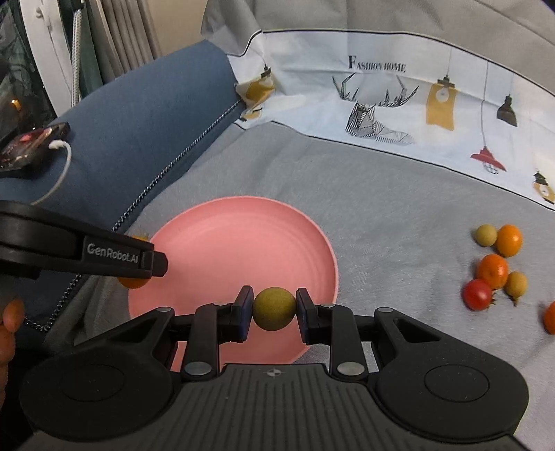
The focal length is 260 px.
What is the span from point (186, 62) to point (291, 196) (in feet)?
0.98

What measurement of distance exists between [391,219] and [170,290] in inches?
9.81

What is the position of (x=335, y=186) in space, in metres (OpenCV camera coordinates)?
(0.075, -0.058, 0.318)

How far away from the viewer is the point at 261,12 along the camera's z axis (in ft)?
1.25

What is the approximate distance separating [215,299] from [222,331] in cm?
14.3

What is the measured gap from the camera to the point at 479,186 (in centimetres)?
29.6

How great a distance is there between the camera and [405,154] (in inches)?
13.82

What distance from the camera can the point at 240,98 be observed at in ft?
1.52

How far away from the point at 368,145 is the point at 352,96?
5.93 inches

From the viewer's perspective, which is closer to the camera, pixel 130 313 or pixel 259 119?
pixel 130 313

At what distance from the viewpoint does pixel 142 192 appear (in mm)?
294

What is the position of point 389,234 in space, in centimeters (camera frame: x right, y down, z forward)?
(12.4, 0.2, 26.4)

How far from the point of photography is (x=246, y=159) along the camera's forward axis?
353 mm

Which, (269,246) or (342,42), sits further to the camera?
(342,42)

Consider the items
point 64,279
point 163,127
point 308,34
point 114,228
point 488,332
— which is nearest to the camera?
point 488,332

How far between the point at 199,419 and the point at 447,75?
0.56 meters

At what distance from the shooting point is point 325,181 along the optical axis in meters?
0.33

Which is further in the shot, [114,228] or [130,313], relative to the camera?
[114,228]

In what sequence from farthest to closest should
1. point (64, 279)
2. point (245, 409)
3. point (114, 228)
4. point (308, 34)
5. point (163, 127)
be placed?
point (308, 34) > point (163, 127) > point (114, 228) > point (64, 279) > point (245, 409)

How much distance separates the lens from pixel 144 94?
0.919 feet

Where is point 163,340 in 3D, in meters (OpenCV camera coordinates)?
(-0.036, 0.035, 0.073)

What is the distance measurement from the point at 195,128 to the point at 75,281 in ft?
0.91

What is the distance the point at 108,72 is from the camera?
525 mm
